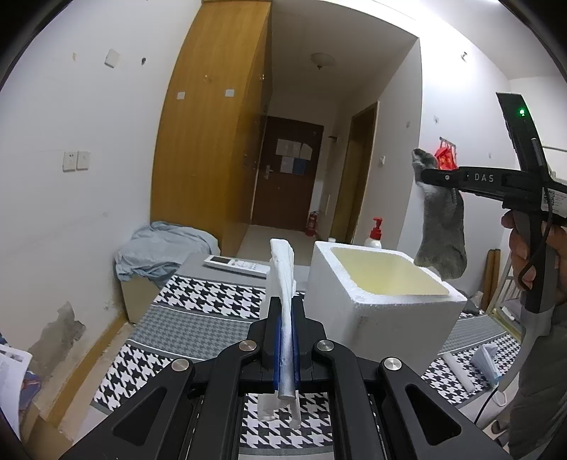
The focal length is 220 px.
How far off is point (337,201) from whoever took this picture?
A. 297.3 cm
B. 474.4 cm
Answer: A
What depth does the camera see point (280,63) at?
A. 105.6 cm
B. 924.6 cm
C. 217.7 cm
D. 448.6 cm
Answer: C
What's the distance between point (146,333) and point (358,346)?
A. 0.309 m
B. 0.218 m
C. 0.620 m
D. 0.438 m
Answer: A
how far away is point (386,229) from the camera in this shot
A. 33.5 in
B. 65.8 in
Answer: B
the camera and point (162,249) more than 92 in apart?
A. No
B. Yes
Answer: A
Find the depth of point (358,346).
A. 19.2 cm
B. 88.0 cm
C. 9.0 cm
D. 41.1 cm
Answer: A
